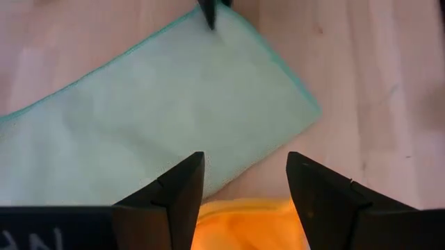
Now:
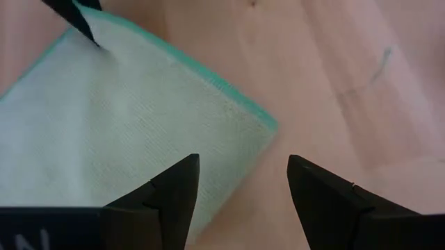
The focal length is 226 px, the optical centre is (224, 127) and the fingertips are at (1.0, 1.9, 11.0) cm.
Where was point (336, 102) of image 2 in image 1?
[355, 109]
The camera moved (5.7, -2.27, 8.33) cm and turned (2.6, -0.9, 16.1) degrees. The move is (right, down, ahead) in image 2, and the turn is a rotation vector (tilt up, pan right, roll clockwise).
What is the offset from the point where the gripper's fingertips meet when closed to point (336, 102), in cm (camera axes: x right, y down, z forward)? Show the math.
Same point in image 1: (355, 109)
Lens distortion: small, but there's too little parallax to triangulate reliably
Estimated depth ≈ 13.9 cm
Right of the camera = (x - centre x) * depth / focal length = (336 - 224) * 13.9 / 226 = 6.9 cm
Down from the camera = (y - centre y) * depth / focal length = (102 - 127) * 13.9 / 226 = -1.5 cm
Offset = (right, down, depth) - fingertips = (6.9, -1.5, 13.9) - (1.0, 1.9, 11.0) = (5.9, -3.4, 2.9) cm
Between the fingers? no
